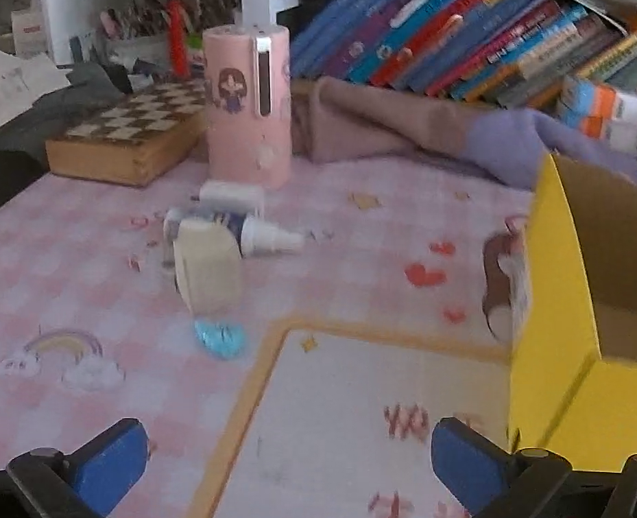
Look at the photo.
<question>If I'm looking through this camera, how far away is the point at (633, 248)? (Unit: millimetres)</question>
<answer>Close to 356 mm.</answer>
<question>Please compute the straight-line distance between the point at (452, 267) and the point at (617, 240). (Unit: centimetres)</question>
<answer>Around 14 cm.</answer>
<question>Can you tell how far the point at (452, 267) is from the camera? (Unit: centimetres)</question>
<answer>I'd estimate 43 cm.</answer>
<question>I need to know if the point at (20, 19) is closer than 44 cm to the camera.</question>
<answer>No</answer>
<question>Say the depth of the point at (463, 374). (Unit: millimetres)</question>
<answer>It's about 326 mm away.</answer>
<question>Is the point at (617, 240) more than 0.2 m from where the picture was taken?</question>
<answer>Yes</answer>
